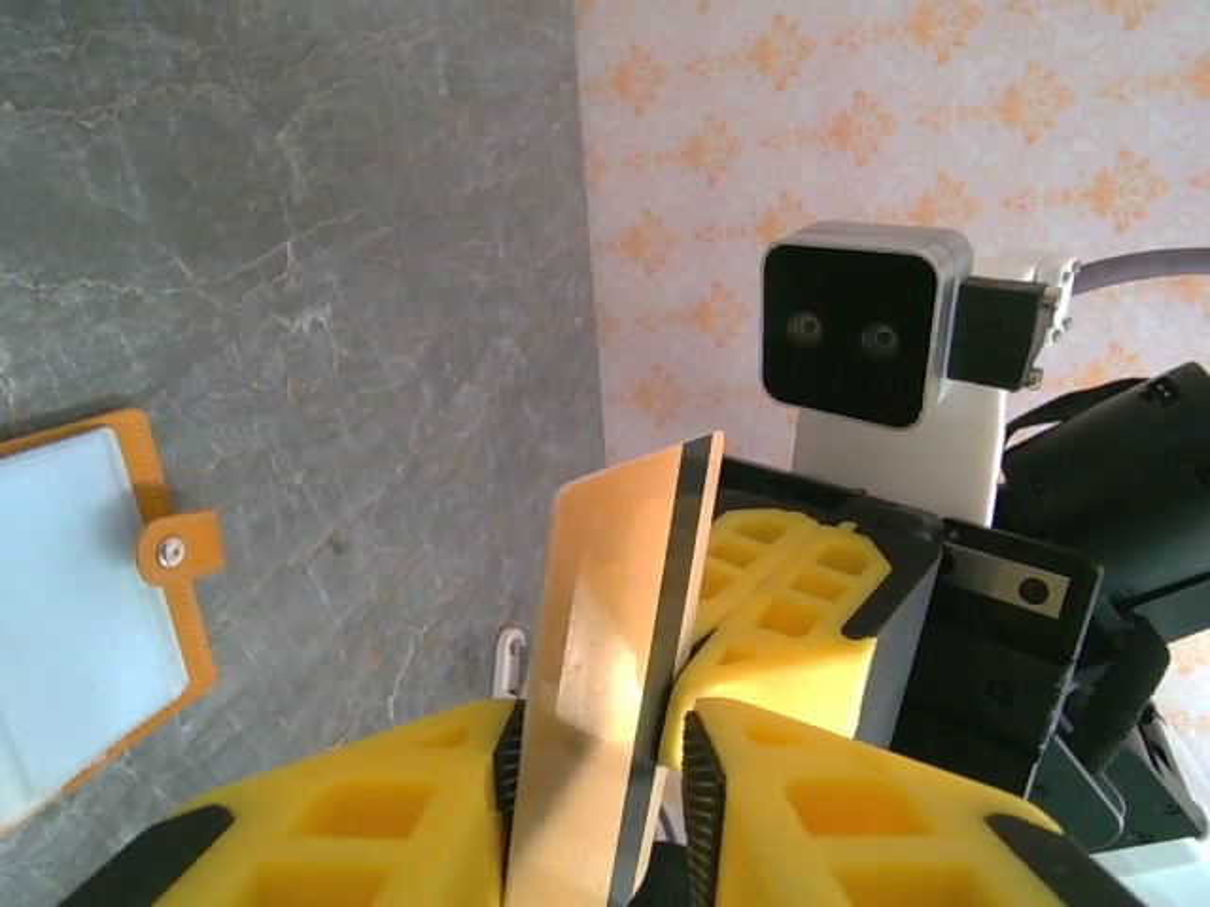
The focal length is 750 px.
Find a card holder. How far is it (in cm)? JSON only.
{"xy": [103, 633], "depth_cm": 22.3}
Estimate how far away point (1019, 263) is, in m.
0.17
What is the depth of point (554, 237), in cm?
56.6
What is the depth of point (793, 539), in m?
0.16
